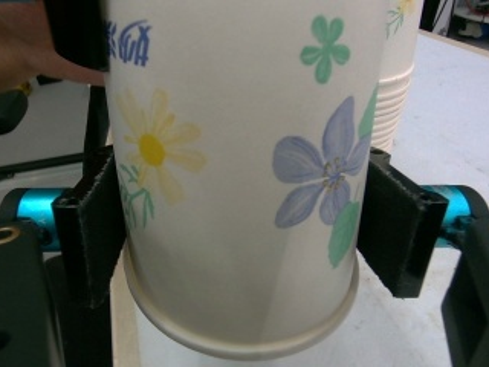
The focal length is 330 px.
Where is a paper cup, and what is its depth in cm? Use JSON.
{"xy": [242, 78], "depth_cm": 6.0}
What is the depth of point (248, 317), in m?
0.081
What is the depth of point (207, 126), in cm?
6.4
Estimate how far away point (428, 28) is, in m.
1.222
